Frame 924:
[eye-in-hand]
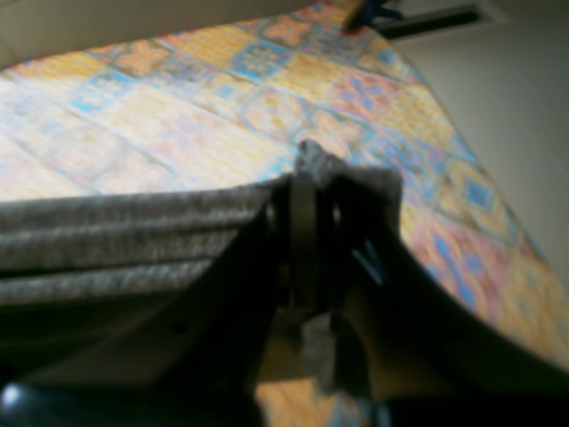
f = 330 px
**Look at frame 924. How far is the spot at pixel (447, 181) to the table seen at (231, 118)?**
10.9 inches.

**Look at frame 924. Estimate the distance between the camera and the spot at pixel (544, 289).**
10.3 inches.

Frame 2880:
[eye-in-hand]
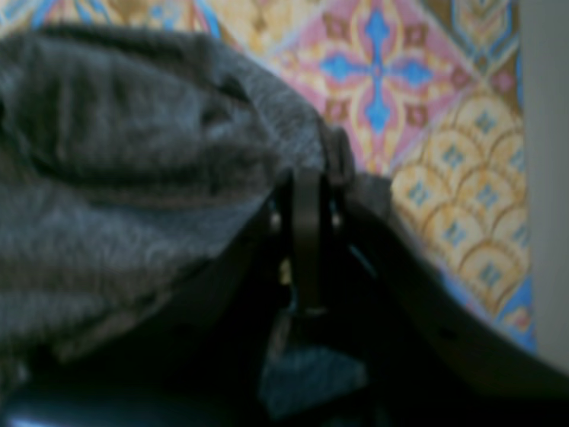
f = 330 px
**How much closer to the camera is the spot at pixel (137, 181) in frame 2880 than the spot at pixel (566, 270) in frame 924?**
5.1 inches.

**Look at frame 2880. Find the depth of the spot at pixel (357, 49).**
6.4 inches.

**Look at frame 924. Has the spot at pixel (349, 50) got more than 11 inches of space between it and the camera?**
Yes.

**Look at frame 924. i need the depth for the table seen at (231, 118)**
17.0 inches.

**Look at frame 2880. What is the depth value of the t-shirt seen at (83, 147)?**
5.3 inches.

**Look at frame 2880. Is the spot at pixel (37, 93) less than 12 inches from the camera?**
Yes.

